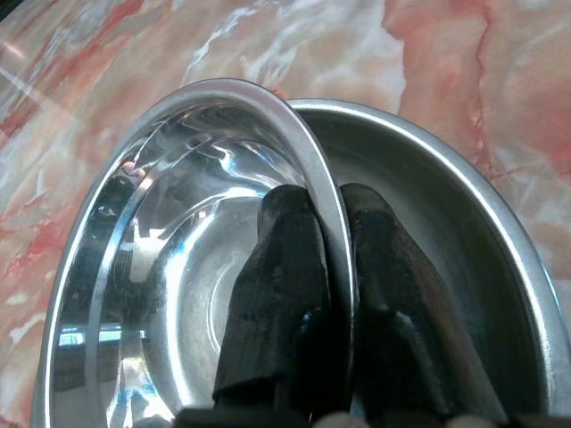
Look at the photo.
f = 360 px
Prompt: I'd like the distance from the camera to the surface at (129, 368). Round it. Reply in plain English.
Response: The z-distance from the camera to the surface at (129, 368) is 0.15 metres.

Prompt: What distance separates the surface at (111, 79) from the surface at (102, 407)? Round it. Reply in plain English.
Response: Going straight from the surface at (111, 79) to the surface at (102, 407) covers 0.29 metres.

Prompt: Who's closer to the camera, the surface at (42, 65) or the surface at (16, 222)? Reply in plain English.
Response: Between the surface at (42, 65) and the surface at (16, 222), the one closer to the camera is the surface at (16, 222).

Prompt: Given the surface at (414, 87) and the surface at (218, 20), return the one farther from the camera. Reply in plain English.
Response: Between the surface at (218, 20) and the surface at (414, 87), the one that lies farther from the camera is the surface at (218, 20).

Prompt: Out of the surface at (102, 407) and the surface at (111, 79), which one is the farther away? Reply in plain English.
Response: Of the surface at (102, 407) and the surface at (111, 79), the one with the larger depth is the surface at (111, 79).

